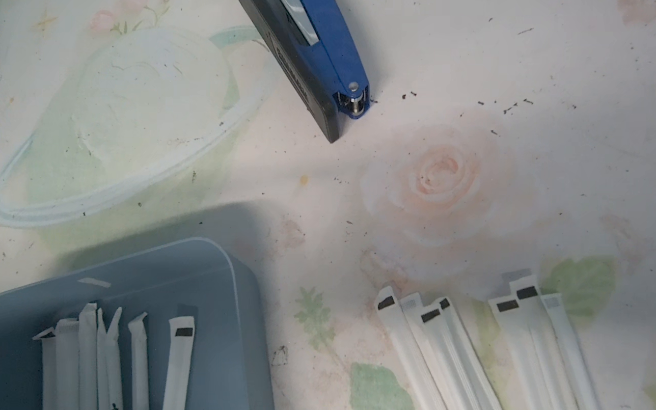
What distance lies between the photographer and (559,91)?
211mm

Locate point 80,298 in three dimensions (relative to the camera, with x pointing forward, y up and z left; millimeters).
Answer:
(243, -62, 174)

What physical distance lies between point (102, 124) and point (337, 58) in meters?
0.21

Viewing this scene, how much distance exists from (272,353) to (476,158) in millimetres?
169

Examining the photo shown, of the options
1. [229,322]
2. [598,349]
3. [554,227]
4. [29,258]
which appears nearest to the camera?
[598,349]

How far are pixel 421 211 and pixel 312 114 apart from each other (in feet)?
0.31

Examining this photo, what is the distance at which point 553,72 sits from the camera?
0.705ft

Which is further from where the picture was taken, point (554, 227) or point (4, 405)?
point (4, 405)

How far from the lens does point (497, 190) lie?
0.666 feet

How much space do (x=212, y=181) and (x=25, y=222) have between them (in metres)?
0.17

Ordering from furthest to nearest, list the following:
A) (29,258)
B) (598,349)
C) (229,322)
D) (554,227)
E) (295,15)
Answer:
(29,258)
(295,15)
(229,322)
(554,227)
(598,349)

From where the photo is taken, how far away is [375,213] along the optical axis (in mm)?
218

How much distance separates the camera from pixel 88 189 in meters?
0.28

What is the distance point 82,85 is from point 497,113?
0.34 meters

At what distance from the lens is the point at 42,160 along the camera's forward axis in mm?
307

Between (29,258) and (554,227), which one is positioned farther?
(29,258)

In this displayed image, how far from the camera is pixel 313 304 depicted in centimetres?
21.1

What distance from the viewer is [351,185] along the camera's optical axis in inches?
8.93

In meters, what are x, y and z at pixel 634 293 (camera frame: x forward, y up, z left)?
(0.171, -0.043, -0.160)

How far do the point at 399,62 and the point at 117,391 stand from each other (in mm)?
280

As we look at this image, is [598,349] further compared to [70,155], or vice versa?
[70,155]

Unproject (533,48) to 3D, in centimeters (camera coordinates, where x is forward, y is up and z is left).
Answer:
(22.2, 9.2, -13.1)

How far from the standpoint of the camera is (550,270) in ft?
0.60
